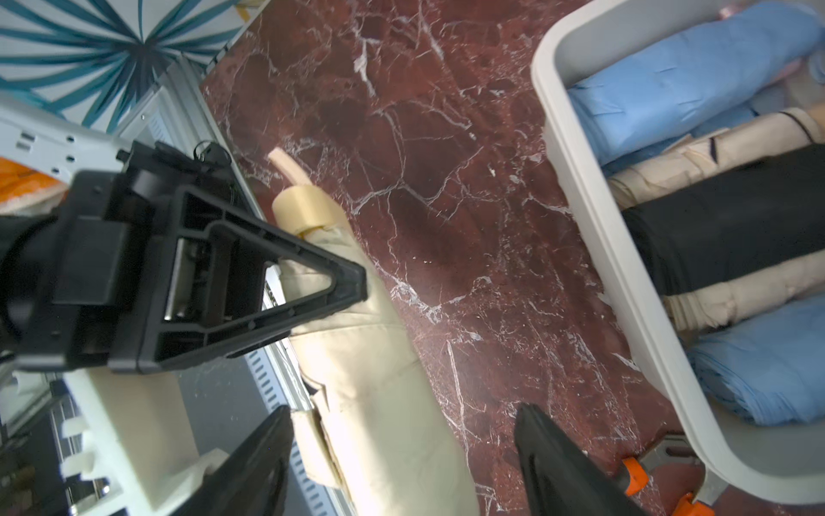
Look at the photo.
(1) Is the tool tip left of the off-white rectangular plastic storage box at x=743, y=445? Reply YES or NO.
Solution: YES
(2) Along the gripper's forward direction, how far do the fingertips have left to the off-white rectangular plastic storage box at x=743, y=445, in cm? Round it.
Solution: 5 cm
